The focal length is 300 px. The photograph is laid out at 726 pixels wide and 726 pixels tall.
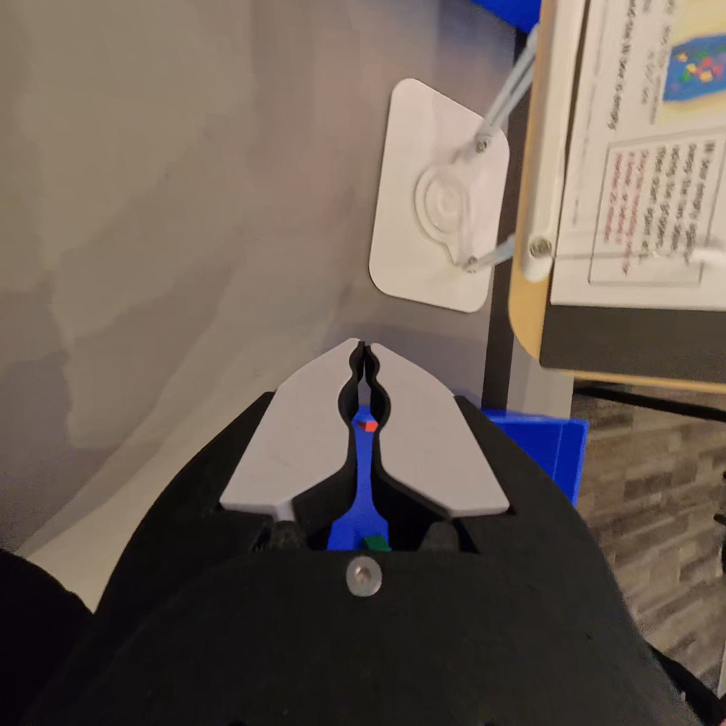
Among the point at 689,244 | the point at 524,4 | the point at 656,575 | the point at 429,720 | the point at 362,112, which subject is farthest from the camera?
the point at 656,575

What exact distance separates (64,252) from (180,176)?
107 mm

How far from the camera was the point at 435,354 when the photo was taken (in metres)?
0.377

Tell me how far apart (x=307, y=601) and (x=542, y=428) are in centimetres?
41.5

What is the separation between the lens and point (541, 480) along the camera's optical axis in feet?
0.232

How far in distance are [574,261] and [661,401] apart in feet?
6.215

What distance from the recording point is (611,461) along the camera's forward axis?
6.519 ft

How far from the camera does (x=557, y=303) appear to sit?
0.653 ft

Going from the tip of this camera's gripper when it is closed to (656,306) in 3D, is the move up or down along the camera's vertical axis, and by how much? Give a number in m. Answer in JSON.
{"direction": "up", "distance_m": 0.026}

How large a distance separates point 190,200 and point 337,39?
216mm

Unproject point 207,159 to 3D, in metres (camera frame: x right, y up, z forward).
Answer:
(-0.134, 0.175, 0.262)

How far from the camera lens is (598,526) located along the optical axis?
200.7cm

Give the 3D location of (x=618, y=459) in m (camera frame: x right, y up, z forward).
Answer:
(1.697, -0.638, 2.021)

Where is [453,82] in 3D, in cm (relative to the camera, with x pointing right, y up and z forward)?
(10.3, 31.9, 34.7)

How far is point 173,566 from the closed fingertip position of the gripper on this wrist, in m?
0.106

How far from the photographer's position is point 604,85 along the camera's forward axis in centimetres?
18.4

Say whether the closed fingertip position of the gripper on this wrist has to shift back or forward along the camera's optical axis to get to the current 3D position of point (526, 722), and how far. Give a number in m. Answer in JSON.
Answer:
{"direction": "back", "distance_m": 0.108}

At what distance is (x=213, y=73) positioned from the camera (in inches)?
10.13

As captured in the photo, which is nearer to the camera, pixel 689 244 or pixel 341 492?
pixel 341 492

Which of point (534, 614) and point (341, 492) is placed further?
point (341, 492)

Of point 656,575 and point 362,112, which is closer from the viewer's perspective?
point 362,112

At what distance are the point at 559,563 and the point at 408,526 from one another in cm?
3.2

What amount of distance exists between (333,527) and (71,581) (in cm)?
22.9

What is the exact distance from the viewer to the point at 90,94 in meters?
0.228

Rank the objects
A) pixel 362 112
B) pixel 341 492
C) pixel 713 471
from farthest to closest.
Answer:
pixel 713 471 → pixel 362 112 → pixel 341 492

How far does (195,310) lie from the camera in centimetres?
27.1

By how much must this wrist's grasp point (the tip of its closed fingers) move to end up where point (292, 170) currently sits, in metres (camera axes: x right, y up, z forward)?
(-0.068, 0.176, 0.145)
